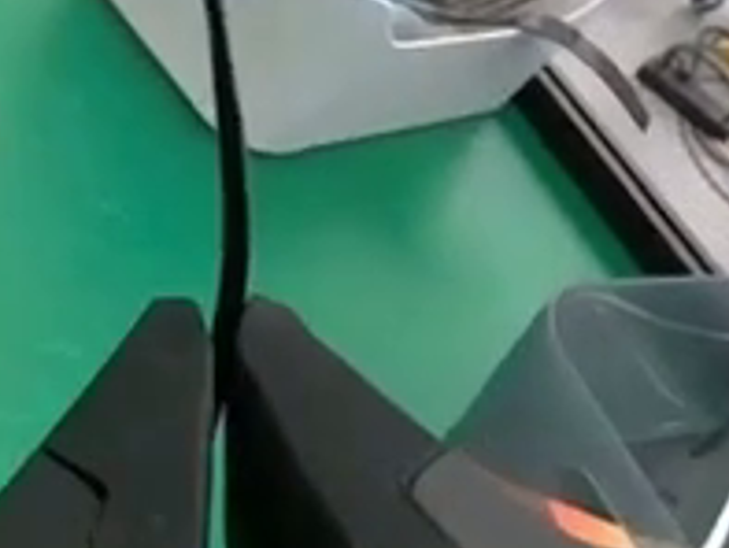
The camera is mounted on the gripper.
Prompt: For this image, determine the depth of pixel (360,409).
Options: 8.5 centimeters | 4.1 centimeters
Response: 8.5 centimeters

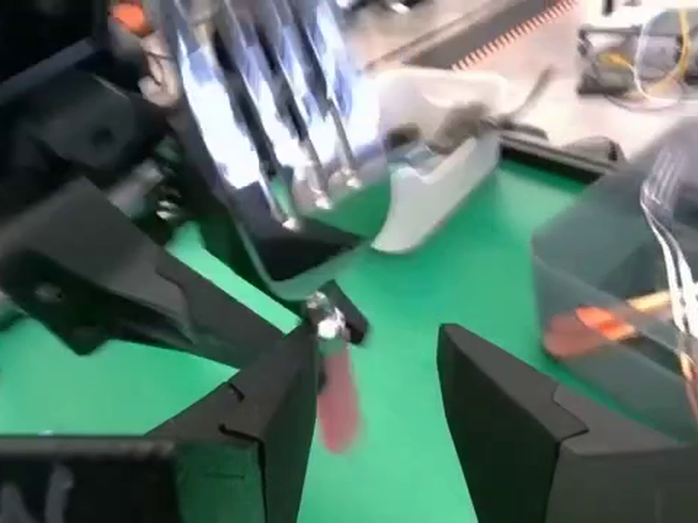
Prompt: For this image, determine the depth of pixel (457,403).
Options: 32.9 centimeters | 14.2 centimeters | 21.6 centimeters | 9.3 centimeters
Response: 9.3 centimeters

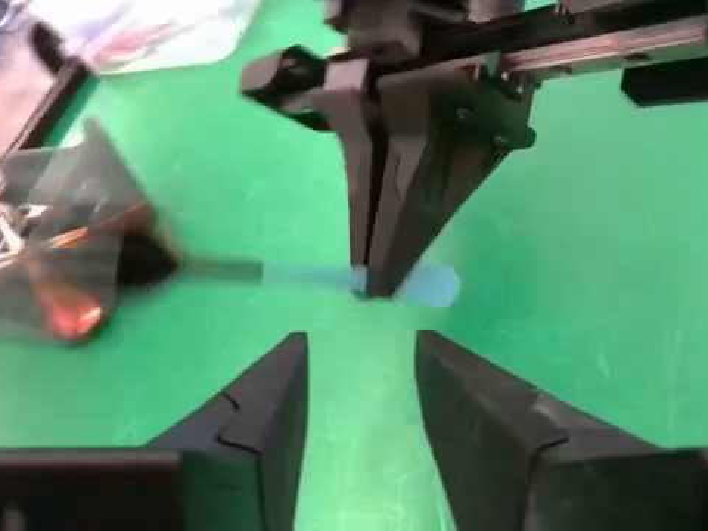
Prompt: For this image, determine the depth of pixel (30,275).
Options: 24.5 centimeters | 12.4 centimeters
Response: 24.5 centimeters

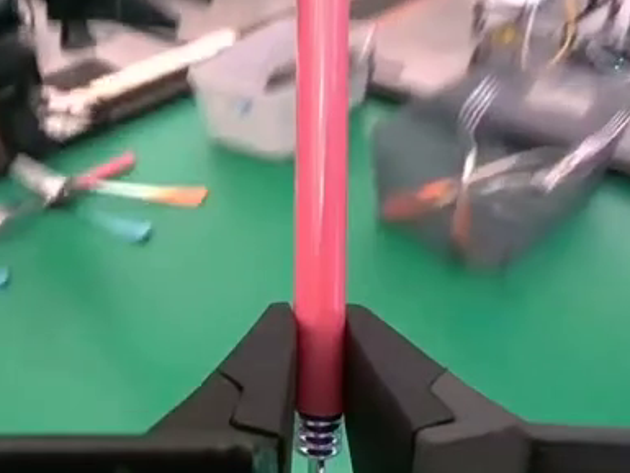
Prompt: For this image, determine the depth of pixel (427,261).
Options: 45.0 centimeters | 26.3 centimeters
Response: 45.0 centimeters

